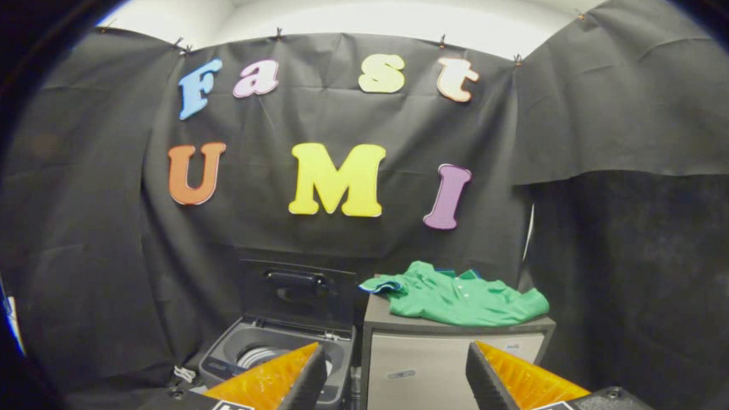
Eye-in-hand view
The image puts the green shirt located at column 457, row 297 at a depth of 53.3 centimeters.
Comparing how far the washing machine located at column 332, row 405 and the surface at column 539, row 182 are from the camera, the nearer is the washing machine located at column 332, row 405.
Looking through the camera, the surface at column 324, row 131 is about 103.9 centimeters away.
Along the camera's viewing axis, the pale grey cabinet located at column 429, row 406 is 41.8 centimeters out.
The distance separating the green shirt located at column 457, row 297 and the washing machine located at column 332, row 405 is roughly 42.0 centimeters.
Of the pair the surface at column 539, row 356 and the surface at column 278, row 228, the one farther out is the surface at column 278, row 228.
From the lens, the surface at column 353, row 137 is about 103.7 centimeters away.
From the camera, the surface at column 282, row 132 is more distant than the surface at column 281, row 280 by 31.2 centimeters.
